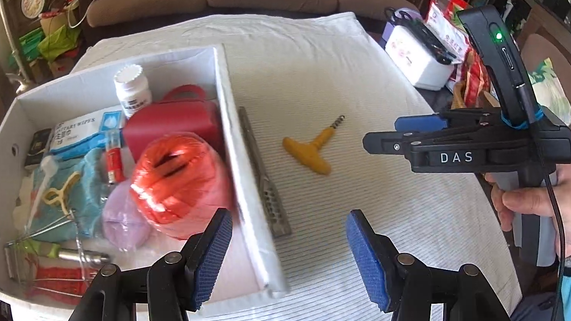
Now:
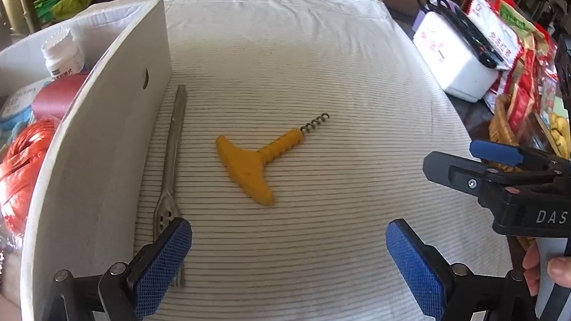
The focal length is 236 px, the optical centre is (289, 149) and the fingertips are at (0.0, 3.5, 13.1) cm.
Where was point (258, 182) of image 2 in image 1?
[318, 160]
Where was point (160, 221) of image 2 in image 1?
[266, 194]
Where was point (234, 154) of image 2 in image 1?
[299, 146]
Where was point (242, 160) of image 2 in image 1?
[305, 149]
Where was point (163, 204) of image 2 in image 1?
[263, 184]
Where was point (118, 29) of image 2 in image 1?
[185, 66]
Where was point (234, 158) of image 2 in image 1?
[300, 149]
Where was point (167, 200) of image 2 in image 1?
[265, 182]
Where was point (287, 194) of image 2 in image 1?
[335, 166]
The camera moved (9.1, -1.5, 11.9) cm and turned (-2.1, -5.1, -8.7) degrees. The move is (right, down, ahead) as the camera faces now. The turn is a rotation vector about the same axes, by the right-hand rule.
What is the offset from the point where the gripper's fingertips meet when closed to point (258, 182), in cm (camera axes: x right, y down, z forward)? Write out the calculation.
Match in image 1: (318, 160)
Lens distortion: small
Without the rotation = (318, 160) rotated by (2.1, 5.1, 8.7) degrees = (338, 157)
Disparity in x = 338 - 258 = 80 px
Pixels from centre = 338 - 289 = 49 px
Depth = (focal length × move right - pixels from centre × move ahead) / disparity = (236 × 9.1 - 49 × 11.9) / 80 = (2147.6 - 583.1) / 80 = 1564.5 / 80 = 19.6 cm
Right of the camera = (x - centre x) × depth / focal length = (258 - 289) × 19.6 / 236 = -2.6 cm
Down from the camera = (y - centre y) × depth / focal length = (182 - 149) × 19.6 / 236 = 2.7 cm
Offset = (right, down, depth) - fingertips = (-2.6, 2.7, 19.6) - (0.0, 3.5, 13.1) = (-2.6, -0.8, 6.5) cm
Is that point where the fingertips would close? no
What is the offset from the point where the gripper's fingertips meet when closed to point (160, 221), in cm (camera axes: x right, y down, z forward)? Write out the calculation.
Match in image 1: (266, 194)
Lens distortion: too large to triangulate
Estimated depth ≈ 15.8 cm
Right of the camera ≈ -10.0 cm
Down from the camera ≈ 5.6 cm
Offset = (right, down, depth) - fingertips = (-10.0, 5.6, 15.8) - (0.0, 3.5, 13.1) = (-10.0, 2.1, 2.7) cm
Is that point where the fingertips would close? no
